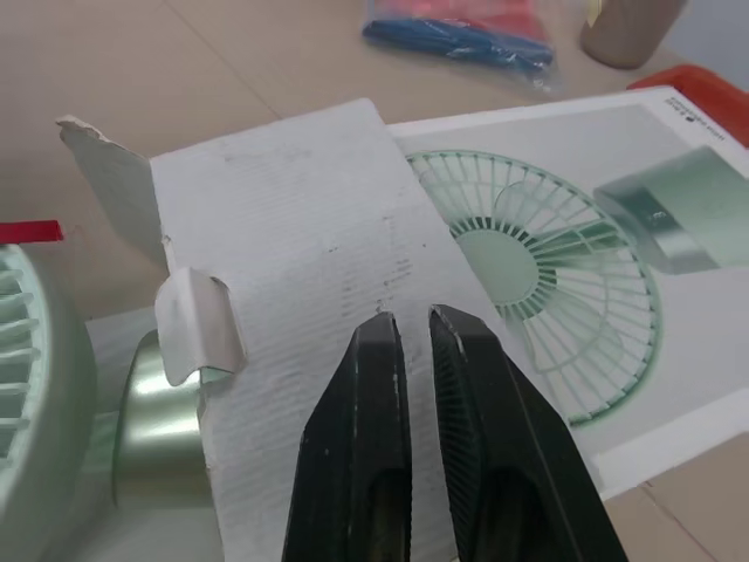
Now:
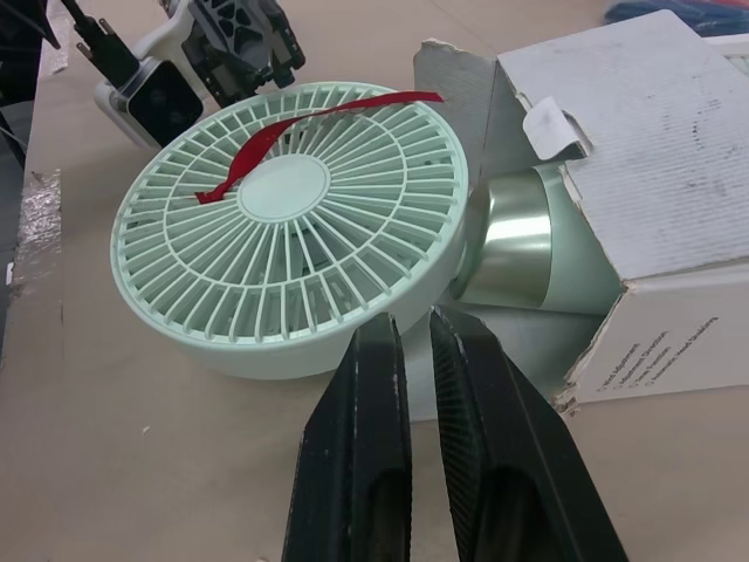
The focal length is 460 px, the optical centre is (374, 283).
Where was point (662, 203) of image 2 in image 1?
hidden
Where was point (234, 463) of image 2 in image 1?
out of view
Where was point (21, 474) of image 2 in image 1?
out of view
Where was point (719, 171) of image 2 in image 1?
hidden
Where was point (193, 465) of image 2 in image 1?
out of view
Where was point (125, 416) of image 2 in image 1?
out of view
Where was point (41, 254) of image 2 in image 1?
out of view
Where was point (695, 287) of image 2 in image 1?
hidden
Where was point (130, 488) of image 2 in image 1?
out of view
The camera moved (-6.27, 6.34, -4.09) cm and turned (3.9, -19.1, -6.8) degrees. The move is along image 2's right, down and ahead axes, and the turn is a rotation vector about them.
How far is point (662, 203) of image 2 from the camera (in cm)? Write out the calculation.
Same point in image 1: hidden, so can't triangulate
Estimated depth ~ 15.2 cm
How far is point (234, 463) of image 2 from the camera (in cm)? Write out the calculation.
Same point in image 1: out of view, so can't triangulate
Estimated depth ~ 18.9 cm
